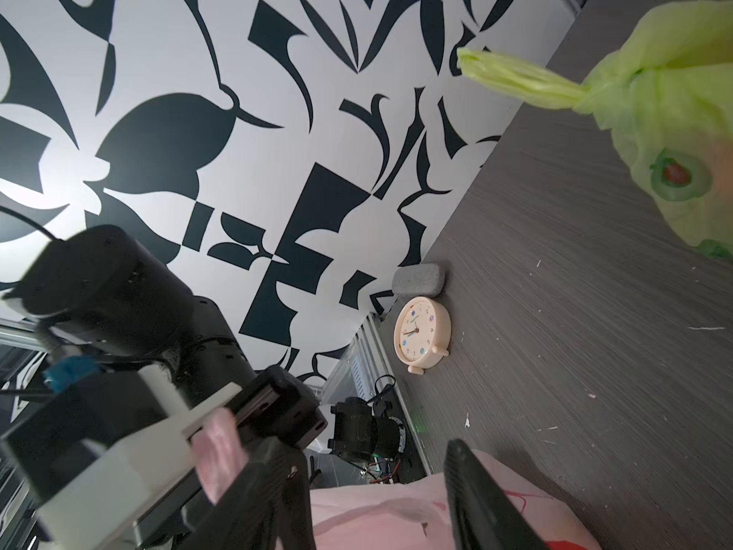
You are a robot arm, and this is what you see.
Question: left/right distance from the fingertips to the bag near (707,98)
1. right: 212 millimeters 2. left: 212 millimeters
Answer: 1.

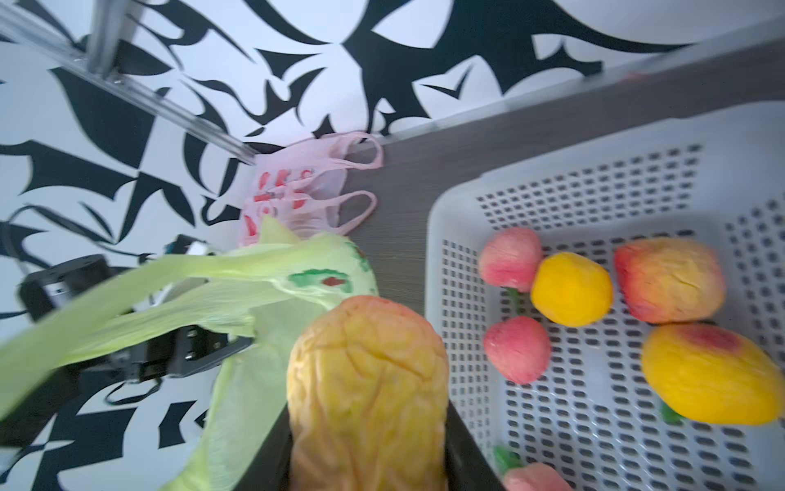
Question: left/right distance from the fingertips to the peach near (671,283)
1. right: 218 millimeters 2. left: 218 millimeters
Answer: 1.

